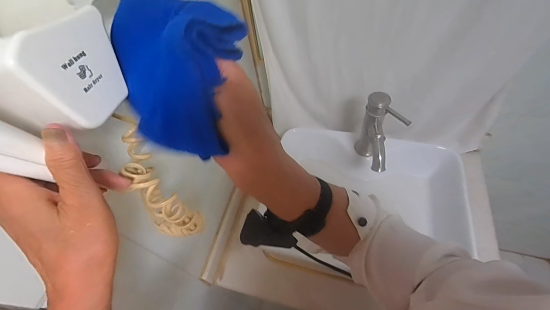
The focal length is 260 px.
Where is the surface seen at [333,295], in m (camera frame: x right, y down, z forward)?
(0.136, 0.324, 0.609)

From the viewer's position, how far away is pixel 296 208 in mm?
274

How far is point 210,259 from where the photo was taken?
0.67m

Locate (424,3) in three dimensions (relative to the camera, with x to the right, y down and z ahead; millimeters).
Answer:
(302, -306, 532)

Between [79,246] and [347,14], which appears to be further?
[347,14]

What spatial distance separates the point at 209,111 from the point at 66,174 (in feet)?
0.37

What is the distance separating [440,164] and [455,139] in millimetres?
159

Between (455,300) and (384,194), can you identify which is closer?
(455,300)

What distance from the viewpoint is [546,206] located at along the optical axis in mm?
1046

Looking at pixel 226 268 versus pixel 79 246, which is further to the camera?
pixel 226 268

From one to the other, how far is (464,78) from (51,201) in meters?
0.73

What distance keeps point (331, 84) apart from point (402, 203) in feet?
1.30

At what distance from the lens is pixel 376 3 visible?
54.0cm

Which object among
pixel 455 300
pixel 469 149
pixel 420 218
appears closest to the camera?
pixel 455 300

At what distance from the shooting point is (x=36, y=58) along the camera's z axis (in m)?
0.18

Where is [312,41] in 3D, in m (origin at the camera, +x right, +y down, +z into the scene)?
(0.091, -0.273, 0.636)

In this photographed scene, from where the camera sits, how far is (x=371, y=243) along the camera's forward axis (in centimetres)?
31.1

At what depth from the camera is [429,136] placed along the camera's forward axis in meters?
0.78

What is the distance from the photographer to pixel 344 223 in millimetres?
308

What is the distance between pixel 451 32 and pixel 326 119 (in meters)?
0.39

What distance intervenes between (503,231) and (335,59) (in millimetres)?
1248

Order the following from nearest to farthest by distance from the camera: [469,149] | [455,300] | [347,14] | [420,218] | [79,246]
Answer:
[79,246], [455,300], [347,14], [420,218], [469,149]

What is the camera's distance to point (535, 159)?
0.91m
